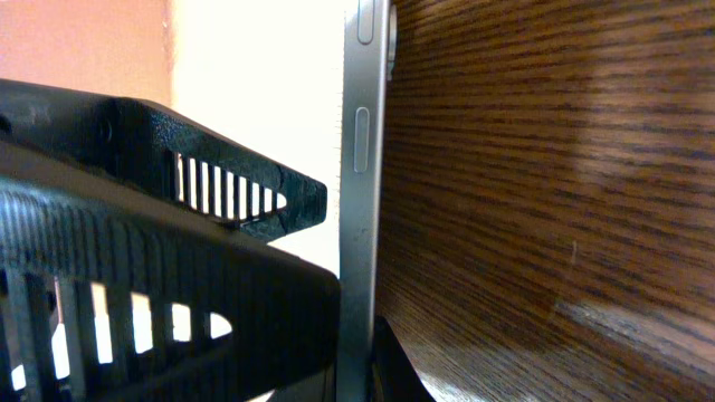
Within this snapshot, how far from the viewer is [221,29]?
30.7 cm

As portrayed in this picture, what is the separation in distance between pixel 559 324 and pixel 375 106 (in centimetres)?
5.7

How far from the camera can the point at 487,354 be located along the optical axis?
8.9 centimetres

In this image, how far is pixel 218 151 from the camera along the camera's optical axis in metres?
0.127

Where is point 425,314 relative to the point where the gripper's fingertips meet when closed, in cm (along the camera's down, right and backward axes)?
(-0.1, 2.1, -1.3)

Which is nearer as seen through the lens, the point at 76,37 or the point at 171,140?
the point at 171,140

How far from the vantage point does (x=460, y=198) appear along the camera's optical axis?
0.305 ft

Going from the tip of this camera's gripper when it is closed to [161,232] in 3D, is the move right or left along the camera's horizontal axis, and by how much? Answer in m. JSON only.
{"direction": "left", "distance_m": 0.023}

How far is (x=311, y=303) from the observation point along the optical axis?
51 mm

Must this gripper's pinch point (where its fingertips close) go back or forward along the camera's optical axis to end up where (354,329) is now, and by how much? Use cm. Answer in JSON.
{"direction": "back", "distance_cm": 2.8}

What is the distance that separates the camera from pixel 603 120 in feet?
0.210

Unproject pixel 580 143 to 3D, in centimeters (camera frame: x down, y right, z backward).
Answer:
(-1.1, 4.2, -6.8)

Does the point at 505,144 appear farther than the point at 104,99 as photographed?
No

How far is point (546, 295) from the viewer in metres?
0.075

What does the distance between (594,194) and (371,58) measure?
4.7 centimetres

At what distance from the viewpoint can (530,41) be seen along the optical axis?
0.075 metres

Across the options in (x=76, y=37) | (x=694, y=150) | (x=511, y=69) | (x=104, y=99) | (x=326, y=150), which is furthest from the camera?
(x=76, y=37)

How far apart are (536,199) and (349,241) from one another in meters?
0.041

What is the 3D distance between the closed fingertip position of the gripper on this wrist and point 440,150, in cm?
5.4

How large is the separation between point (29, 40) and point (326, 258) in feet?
2.469

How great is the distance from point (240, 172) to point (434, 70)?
7.3 centimetres

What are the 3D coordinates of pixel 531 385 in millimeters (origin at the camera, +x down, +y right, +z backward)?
(41, 39, -80)

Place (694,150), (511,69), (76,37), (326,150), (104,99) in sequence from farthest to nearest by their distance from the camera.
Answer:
(76,37) → (326,150) → (104,99) → (511,69) → (694,150)

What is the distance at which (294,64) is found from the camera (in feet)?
0.564

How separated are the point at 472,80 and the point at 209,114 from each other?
34.1cm

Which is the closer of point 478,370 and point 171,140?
point 478,370

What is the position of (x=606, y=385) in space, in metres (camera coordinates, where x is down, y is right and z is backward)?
(0.034, 0.047, -0.066)
